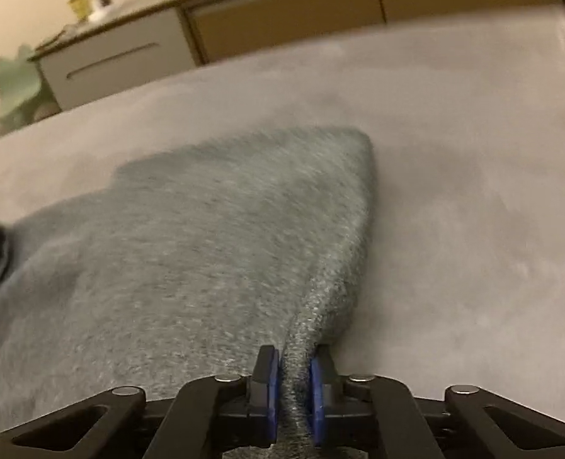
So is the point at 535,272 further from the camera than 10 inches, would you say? No.
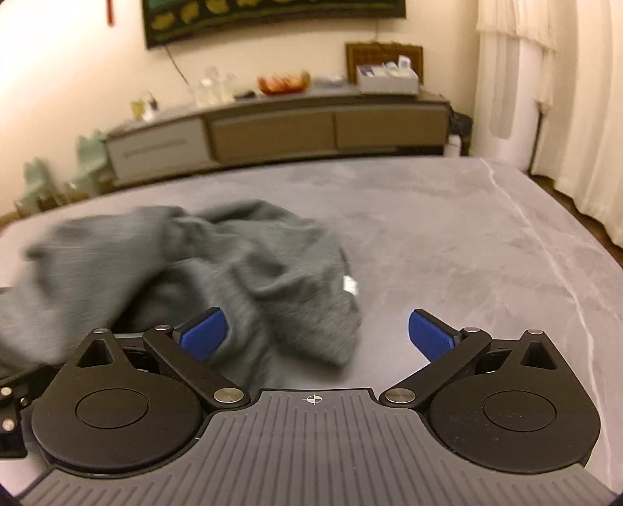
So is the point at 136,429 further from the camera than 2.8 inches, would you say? No.
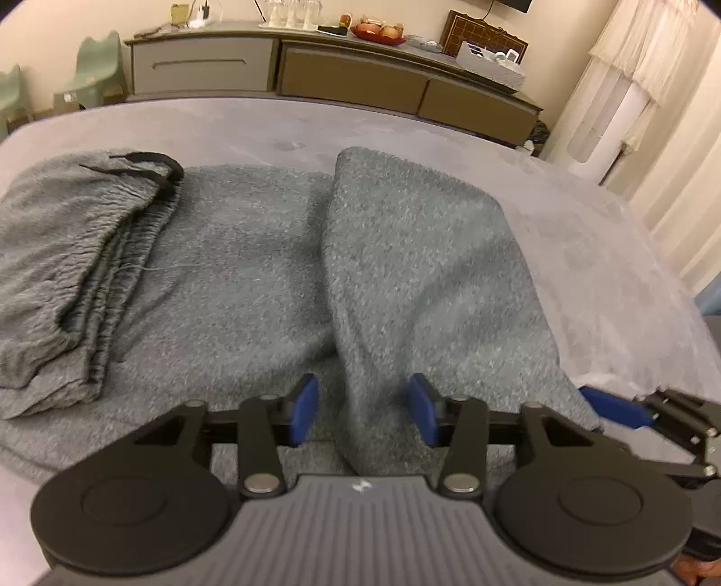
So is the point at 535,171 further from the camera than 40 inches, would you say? No.
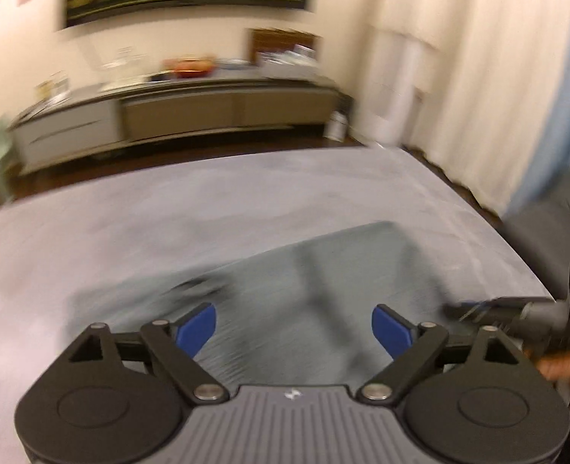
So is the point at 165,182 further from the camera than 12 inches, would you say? Yes.
